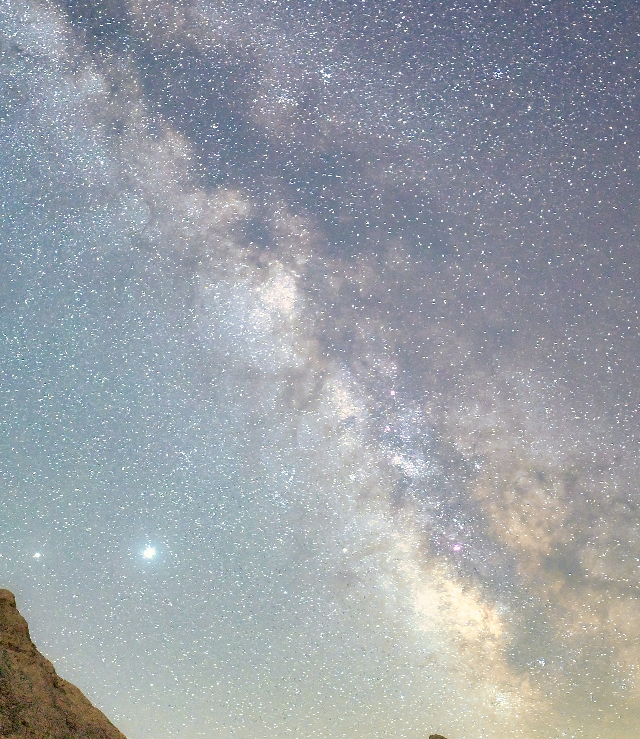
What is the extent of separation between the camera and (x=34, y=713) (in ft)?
116

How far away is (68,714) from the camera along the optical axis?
124 ft

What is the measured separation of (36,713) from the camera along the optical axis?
3553cm

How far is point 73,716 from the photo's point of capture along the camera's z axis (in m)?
38.1

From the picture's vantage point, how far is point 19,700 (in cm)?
3528
